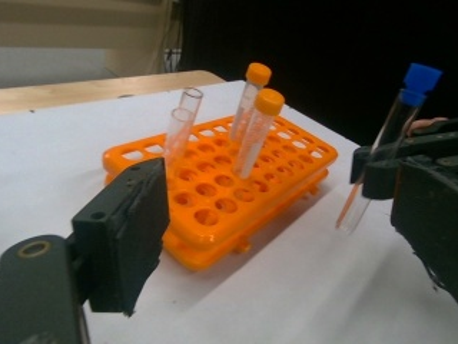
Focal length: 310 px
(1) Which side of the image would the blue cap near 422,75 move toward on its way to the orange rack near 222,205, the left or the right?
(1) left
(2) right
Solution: 1
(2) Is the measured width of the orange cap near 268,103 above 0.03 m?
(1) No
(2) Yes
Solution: 1
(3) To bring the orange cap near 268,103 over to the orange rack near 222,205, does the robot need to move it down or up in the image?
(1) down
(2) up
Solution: 1
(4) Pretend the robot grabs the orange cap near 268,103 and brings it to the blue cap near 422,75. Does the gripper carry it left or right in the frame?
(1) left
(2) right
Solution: 2
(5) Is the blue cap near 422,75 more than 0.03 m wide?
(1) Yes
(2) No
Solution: 2
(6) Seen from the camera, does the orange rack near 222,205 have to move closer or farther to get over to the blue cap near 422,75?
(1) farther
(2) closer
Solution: 2
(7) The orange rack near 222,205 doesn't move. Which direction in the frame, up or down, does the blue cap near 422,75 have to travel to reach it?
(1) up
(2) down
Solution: 2
